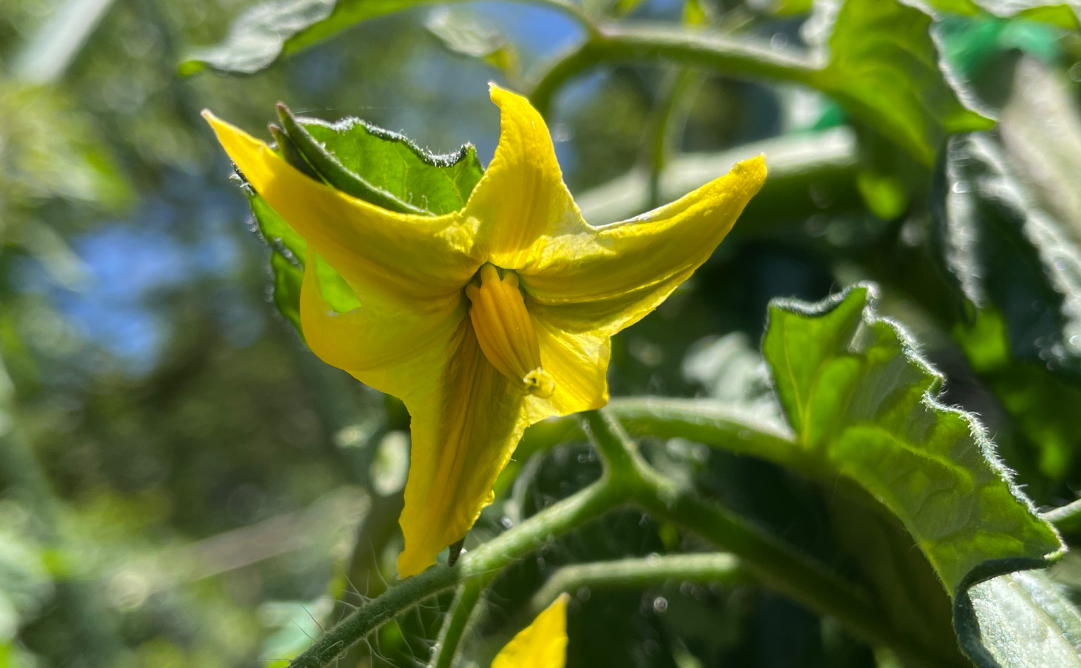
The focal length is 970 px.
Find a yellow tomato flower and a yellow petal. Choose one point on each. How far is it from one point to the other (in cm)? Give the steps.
Yellow tomato flower: at (486, 302), depth ≈ 6.1 cm
Yellow petal: at (357, 226), depth ≈ 5.5 cm
Offset in the image plane ≈ 0.8 cm
Depth offset = 6.1 − 5.5 = 0.6 cm
Total distance = √(offset in the image plane² + depth offset²) = √(0.8² + 0.6²) = 1.0 cm
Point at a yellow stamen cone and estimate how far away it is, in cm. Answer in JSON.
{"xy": [507, 331], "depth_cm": 6.2}
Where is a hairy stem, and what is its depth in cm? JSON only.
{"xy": [468, 567], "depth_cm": 6.6}
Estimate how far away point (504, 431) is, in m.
0.063
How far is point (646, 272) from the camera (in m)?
0.063
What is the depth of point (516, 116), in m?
0.056
